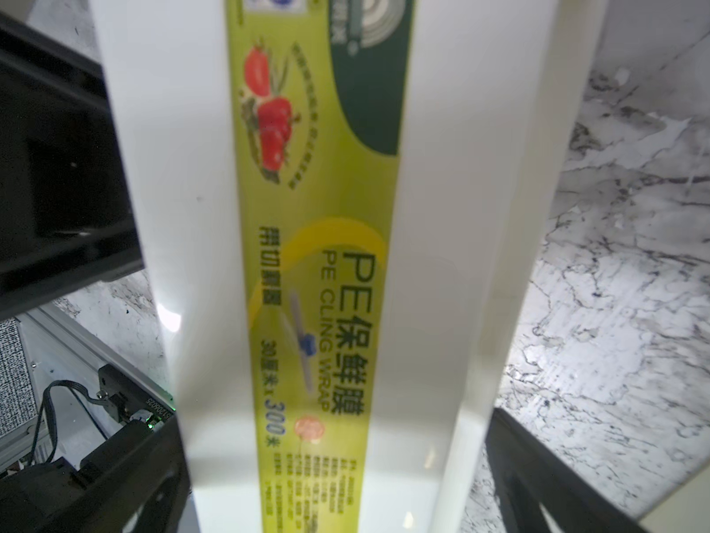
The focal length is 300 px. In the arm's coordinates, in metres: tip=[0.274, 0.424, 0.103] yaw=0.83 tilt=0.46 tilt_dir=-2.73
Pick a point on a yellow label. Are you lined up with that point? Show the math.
Yellow label: pixel (317, 54)
Spot straight below the gripper: (409, 314)
Error right in the picture: about 0.003 m
Error up in the picture: about 0.092 m
Picture right, in the arm's axes = (cos(yaw), sin(yaw)) = (cos(0.83), sin(0.83)) = (0.675, 0.738)
Picture up, in the arm's axes = (-sin(yaw), cos(yaw)) = (-0.738, 0.675)
Move = error right * picture right + error up * picture up = 0.003 * (0.675, 0.738) + 0.092 * (-0.738, 0.675) = (-0.066, 0.064) m
New position = tip + move = (0.274, 0.424) + (-0.066, 0.064) = (0.208, 0.488) m
Distance to move = sqrt((-0.066)^2 + 0.064^2) = 0.092 m
Lined up (within 0.02 m)? 0.092 >= 0.02, so no
